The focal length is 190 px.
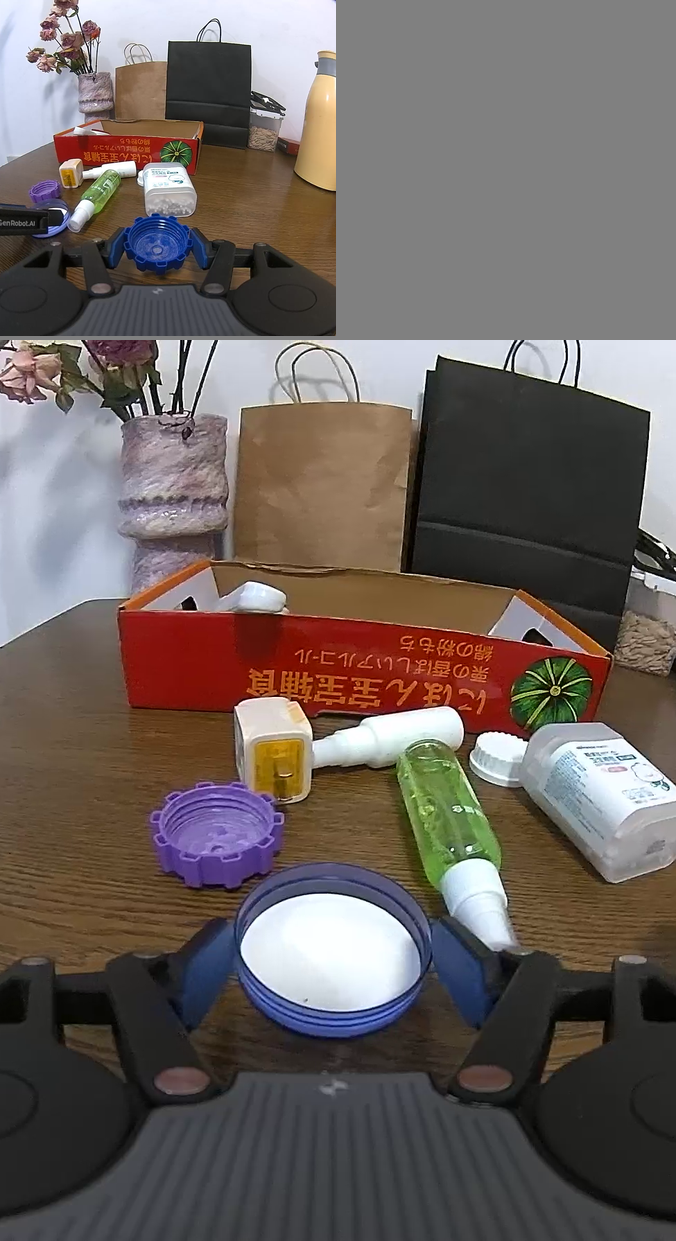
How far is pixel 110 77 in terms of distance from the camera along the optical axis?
0.676 m

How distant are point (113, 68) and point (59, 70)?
210 mm

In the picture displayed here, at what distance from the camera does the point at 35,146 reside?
0.910 m

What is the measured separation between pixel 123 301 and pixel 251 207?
256 mm

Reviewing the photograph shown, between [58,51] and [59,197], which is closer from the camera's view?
[59,197]

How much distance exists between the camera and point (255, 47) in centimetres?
51.7

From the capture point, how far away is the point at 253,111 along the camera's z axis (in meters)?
0.503

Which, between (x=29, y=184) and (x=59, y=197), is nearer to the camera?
(x=59, y=197)

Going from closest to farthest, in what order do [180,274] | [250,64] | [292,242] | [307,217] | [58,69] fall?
[180,274] → [292,242] → [307,217] → [250,64] → [58,69]

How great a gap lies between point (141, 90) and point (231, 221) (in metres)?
0.528

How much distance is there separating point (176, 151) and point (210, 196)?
103 millimetres

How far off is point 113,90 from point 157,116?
239 millimetres

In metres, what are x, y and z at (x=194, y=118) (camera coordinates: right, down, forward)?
(0.078, -0.147, 0.557)

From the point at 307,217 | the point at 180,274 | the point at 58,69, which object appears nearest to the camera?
the point at 180,274

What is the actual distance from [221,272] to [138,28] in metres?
0.776

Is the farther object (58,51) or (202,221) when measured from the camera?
(58,51)

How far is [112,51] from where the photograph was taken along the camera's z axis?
2.084 feet

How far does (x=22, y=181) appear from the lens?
323 millimetres

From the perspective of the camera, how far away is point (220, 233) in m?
0.210

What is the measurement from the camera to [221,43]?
462mm

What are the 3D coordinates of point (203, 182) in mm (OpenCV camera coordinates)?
(64, 24, 335)

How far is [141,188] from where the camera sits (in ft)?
0.997

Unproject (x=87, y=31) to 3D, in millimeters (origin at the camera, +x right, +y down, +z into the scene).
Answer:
(-236, -428, 441)
